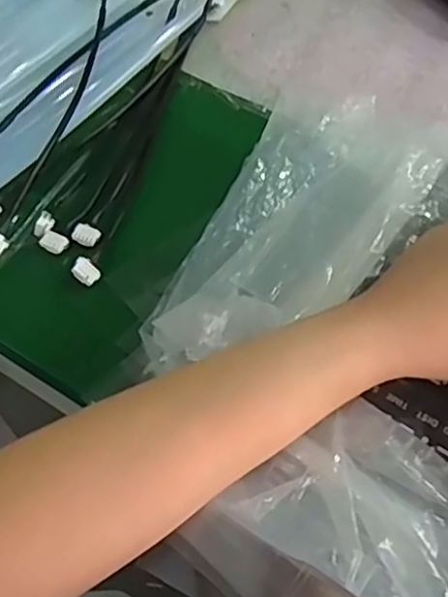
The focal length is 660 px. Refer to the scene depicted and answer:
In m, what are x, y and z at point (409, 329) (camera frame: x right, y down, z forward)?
(0.081, 0.014, 0.290)

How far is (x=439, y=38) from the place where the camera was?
1.549 ft

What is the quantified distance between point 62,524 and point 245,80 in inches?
13.05

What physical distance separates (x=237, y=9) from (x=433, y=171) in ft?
0.698

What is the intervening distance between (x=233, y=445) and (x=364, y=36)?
31.9 cm

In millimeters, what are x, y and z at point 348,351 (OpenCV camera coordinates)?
(55, 23, 289)

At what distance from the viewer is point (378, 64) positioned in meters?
0.450

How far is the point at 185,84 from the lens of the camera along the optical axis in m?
0.470

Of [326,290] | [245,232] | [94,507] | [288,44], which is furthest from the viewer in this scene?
[288,44]

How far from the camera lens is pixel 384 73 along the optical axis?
445mm

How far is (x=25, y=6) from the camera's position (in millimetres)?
508

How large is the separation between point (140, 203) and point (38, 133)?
0.297ft

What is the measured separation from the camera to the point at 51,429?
0.295 metres

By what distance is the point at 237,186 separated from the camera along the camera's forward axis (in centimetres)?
40.5

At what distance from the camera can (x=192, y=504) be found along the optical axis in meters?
0.286

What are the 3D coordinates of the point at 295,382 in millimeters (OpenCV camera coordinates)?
(31, 37, 286)

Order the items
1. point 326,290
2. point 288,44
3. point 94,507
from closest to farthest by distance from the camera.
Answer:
point 94,507, point 326,290, point 288,44

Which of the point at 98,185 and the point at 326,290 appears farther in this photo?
the point at 98,185

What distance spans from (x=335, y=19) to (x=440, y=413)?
11.87 inches

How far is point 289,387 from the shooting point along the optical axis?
0.285m

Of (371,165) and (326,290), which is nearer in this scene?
(326,290)

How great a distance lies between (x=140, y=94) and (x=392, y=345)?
270 mm

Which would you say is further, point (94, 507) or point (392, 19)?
point (392, 19)
